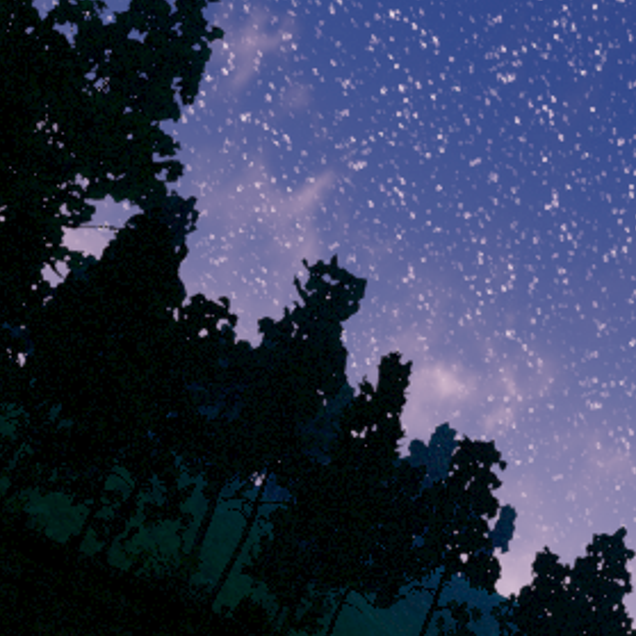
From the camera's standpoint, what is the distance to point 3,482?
3258 inches

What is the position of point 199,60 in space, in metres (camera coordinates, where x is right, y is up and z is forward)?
(-11.89, 27.16, 82.64)

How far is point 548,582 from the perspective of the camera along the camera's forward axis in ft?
226

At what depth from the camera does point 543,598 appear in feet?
221

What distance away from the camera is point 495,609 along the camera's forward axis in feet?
229

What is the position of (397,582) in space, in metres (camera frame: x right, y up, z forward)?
(7.73, -25.10, 67.18)

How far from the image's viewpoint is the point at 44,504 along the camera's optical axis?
81379 millimetres

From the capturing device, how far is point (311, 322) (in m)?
80.0

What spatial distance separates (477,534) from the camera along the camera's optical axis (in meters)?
68.1

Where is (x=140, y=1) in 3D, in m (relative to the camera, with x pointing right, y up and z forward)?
(-16.80, 31.04, 78.04)

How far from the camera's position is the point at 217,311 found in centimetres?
6437

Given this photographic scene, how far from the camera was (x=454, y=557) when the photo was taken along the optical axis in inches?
2519
